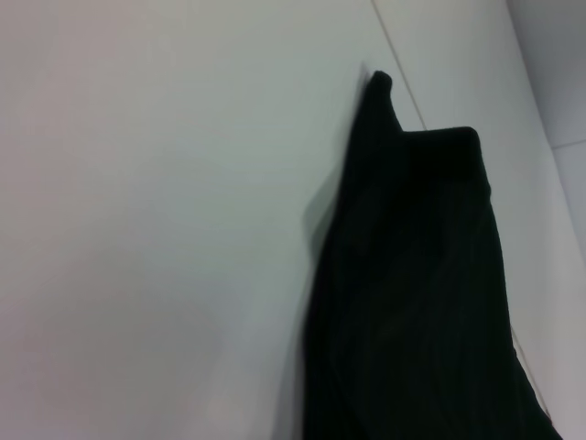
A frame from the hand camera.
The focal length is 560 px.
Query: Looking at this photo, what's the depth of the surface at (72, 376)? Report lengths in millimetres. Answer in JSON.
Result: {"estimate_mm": 123}
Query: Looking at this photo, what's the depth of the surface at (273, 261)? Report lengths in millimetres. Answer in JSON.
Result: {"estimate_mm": 196}
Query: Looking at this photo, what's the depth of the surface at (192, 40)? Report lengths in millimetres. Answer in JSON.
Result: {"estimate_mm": 179}
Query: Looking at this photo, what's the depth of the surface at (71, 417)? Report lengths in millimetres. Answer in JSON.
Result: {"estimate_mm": 121}
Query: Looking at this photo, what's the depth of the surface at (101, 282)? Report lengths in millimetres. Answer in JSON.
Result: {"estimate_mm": 134}
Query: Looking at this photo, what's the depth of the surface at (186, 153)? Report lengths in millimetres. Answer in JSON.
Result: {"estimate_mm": 167}
